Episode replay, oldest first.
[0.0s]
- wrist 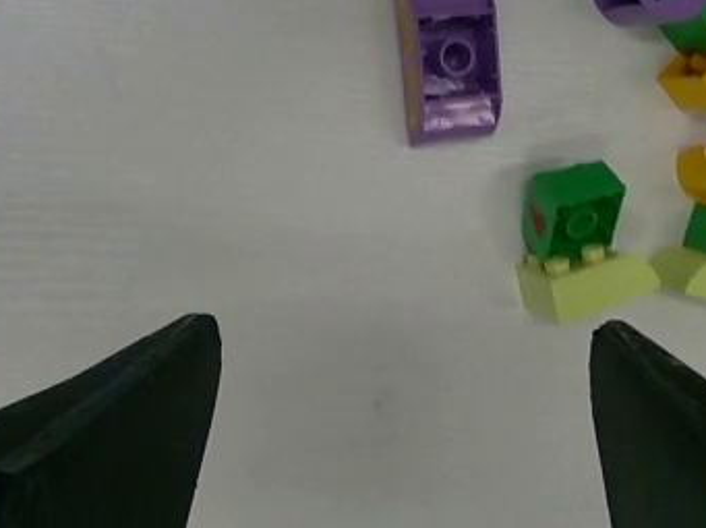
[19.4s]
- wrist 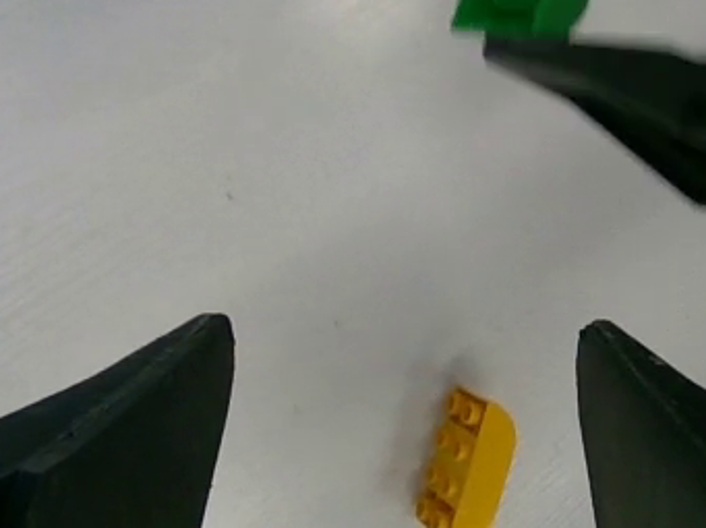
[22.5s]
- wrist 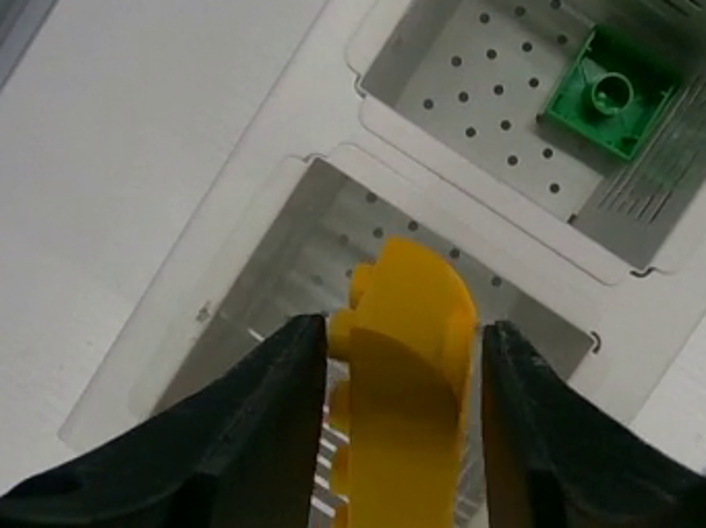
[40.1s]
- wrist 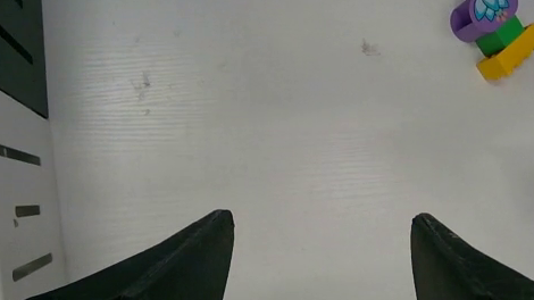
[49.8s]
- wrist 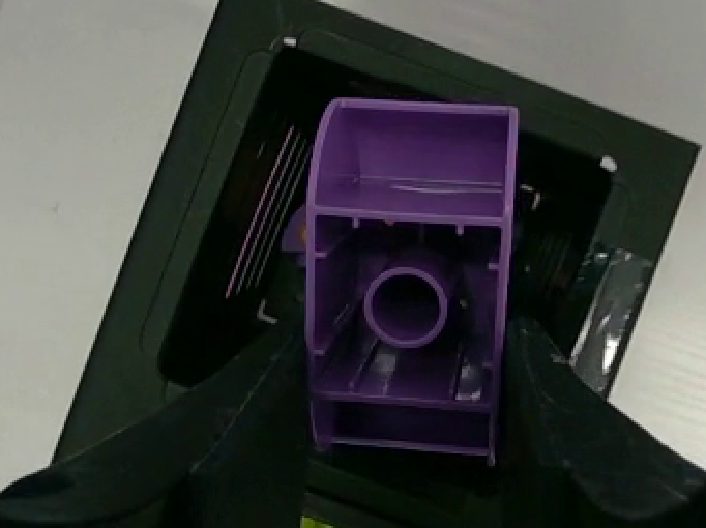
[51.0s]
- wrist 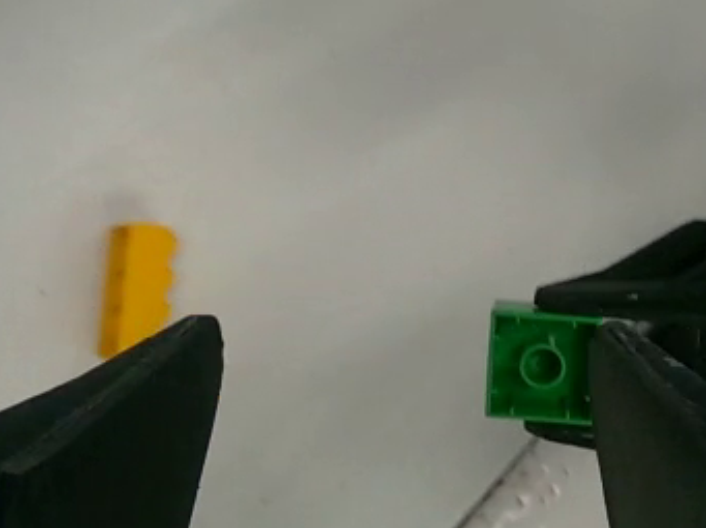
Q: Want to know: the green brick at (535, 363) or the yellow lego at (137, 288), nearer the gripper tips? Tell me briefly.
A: the green brick
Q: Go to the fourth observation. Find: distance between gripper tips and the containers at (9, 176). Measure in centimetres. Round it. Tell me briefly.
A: Close to 17 centimetres.
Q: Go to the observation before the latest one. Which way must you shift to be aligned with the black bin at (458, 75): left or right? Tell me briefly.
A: Right!
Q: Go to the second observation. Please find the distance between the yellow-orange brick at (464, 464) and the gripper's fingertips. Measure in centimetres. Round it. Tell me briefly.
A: 21 centimetres.
